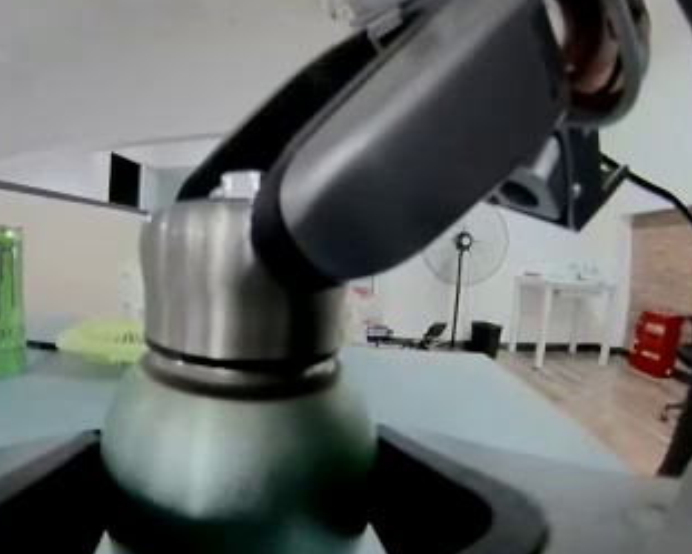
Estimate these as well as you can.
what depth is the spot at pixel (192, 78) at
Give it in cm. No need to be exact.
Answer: I'd say 308 centimeters.
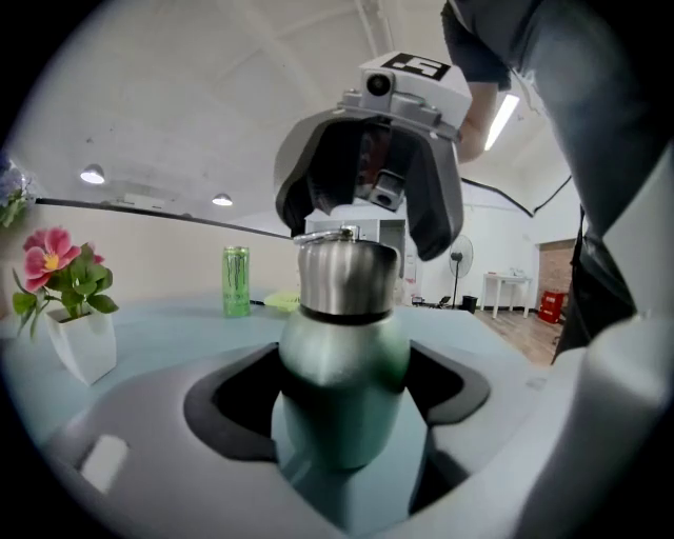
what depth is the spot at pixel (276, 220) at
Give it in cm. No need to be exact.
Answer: I'd say 422 centimeters.
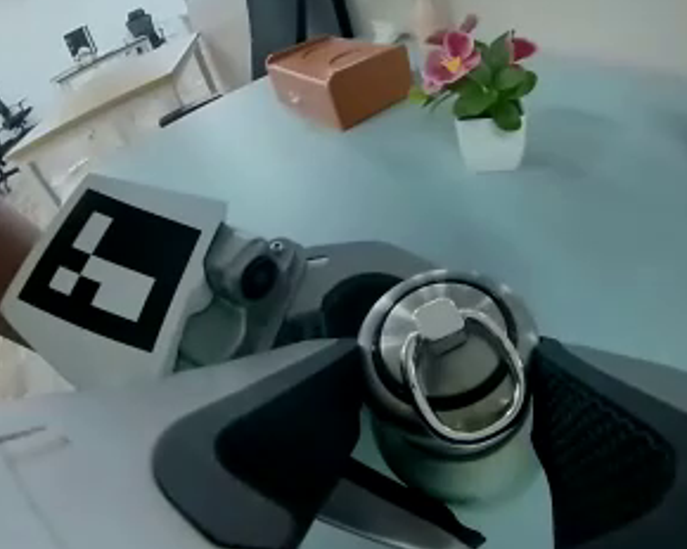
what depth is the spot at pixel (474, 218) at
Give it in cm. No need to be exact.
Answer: I'd say 30 centimeters.
